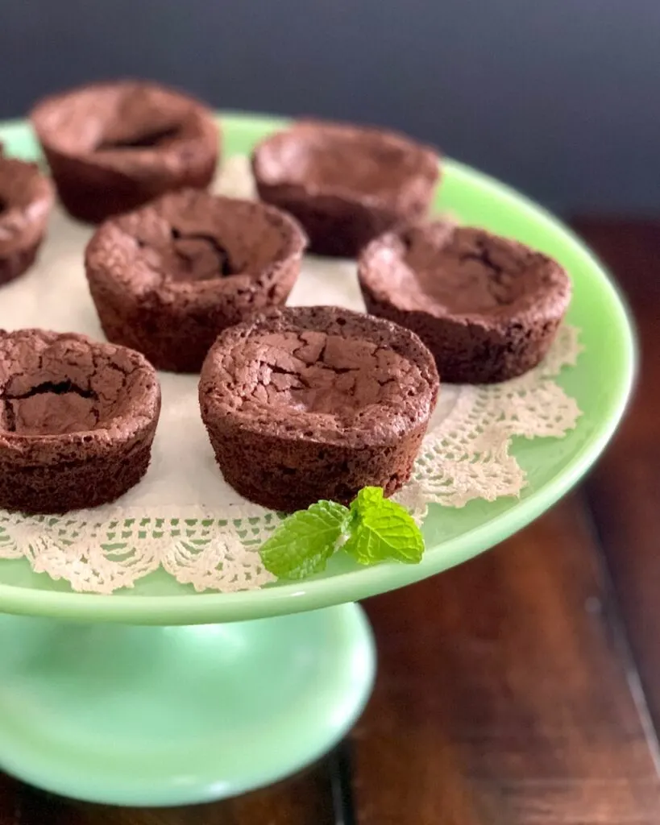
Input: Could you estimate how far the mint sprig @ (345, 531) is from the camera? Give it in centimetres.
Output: Its depth is about 42.7 cm.
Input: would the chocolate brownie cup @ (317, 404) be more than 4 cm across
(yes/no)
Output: Yes.
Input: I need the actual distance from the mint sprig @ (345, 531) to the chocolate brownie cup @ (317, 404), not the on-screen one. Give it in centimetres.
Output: It comes to 5.7 cm.
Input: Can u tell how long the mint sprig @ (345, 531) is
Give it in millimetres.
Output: It's 43 mm long.
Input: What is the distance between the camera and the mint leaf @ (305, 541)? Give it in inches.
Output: The depth is 16.6 in.
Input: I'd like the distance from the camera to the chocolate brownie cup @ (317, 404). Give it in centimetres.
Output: I'd estimate 47.2 cm.
